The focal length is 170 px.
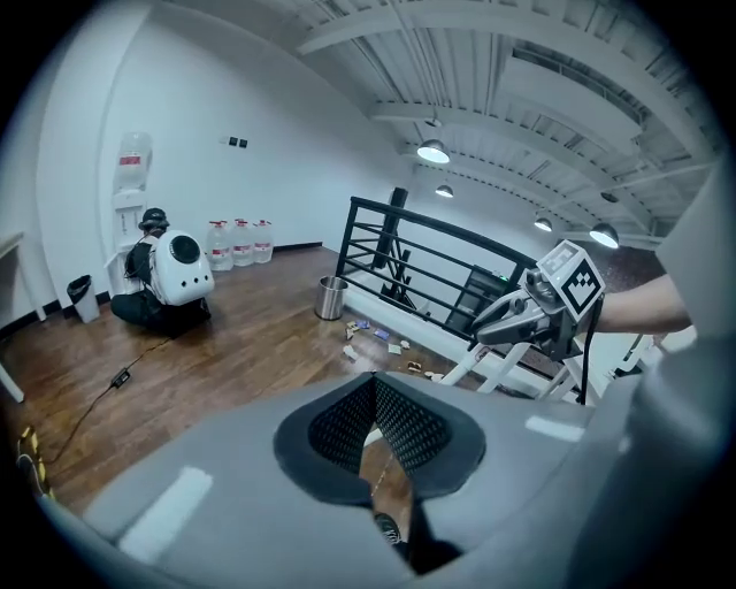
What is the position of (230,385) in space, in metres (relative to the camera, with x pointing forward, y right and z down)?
(0.681, -0.706, 0.496)

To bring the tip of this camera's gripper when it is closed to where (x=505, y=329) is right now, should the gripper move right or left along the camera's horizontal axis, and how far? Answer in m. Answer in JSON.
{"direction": "right", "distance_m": 0.179}

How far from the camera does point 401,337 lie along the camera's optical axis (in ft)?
4.789

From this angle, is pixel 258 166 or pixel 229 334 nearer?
pixel 229 334

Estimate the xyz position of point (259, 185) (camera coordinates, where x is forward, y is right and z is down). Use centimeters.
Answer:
(173.0, -133.4, -126.9)

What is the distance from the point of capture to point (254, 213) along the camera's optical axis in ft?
6.102

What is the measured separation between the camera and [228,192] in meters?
1.453

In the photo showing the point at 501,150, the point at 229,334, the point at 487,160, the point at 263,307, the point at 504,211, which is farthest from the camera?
the point at 504,211

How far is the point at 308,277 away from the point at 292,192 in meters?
1.330

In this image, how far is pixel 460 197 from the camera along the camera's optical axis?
16.939ft

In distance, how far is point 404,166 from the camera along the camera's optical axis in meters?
4.637

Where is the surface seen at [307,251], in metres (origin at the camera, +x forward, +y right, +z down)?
(2.833, -1.037, -0.650)

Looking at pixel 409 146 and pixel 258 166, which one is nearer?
pixel 258 166

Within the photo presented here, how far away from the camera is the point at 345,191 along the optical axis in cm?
313.1

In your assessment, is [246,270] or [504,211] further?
[504,211]

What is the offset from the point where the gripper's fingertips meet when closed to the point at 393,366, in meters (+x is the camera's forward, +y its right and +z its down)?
(1.036, 0.170, 0.487)

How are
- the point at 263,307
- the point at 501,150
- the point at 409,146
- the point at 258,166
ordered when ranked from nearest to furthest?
the point at 263,307 < the point at 258,166 < the point at 501,150 < the point at 409,146

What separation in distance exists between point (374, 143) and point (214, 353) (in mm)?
4256

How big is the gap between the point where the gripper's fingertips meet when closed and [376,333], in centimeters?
135.4

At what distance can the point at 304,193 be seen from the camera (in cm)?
237.1

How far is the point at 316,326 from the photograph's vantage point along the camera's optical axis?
1.307m

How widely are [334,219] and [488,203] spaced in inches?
203.48

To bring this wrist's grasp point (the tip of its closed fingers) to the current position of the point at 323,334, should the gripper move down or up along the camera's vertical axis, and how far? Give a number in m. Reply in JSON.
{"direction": "down", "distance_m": 0.282}

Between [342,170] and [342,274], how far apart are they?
225.3 centimetres

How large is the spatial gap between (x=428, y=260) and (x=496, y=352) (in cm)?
543.2

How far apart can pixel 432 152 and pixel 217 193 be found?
2.833 metres

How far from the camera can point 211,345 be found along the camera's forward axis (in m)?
0.824
